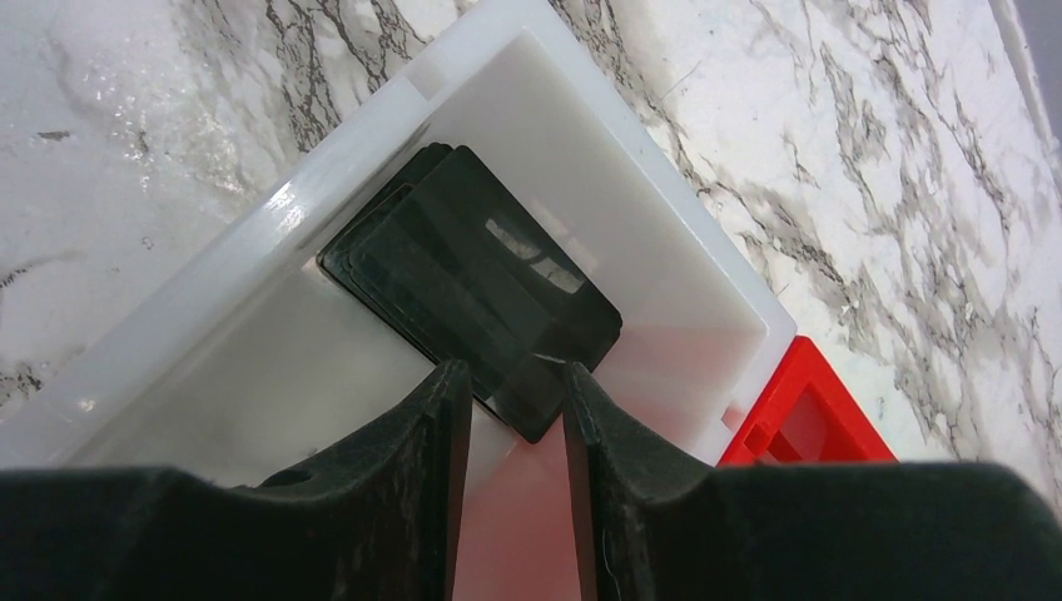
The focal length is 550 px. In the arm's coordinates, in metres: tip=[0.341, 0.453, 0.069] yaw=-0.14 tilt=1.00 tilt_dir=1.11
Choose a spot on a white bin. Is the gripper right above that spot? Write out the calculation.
White bin: pixel (376, 138)
Where the gripper would land: (460, 364)
Offset right in the picture ≈ -0.043 m
Offset up in the picture ≈ 0.048 m
Picture right, in the arm's axes = (cos(yaw), sin(yaw)) = (cos(-0.14), sin(-0.14)) = (0.990, -0.140)
Picture up, in the arm's axes = (-sin(yaw), cos(yaw)) = (0.140, 0.990)
Move = offset right × picture right + offset up × picture up = -0.043 × (0.990, -0.140) + 0.048 × (0.140, 0.990) = (-0.036, 0.054) m
New position = tip + move = (0.341, 0.453) + (-0.036, 0.054) = (0.305, 0.507) m
Distance to move = √((-0.036)² + 0.054²) = 0.065 m
Lined up (within 0.02 m)? 0.065 ≥ 0.02, so no
